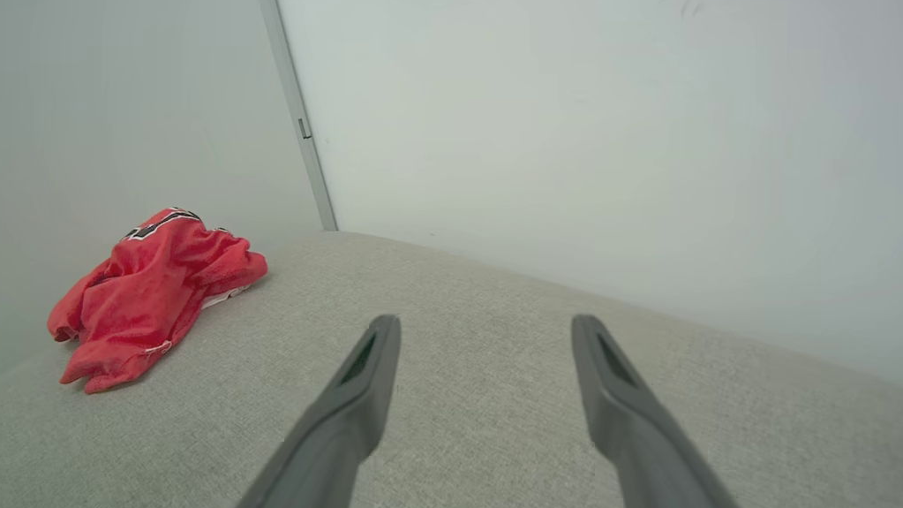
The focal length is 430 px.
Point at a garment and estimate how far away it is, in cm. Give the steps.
Location: (152, 295)
Endpoints: (73, 354), (225, 230)
Apparent size = √((225 − 73)² + (354 − 230)²) = 196 px
True size ≈ 17.6 cm
Depth = focal length × true size / apparent size = 430 × 17.6 / 196 = 38.6 cm
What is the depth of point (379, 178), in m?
0.775
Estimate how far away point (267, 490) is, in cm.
6.3
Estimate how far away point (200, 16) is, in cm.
63.5
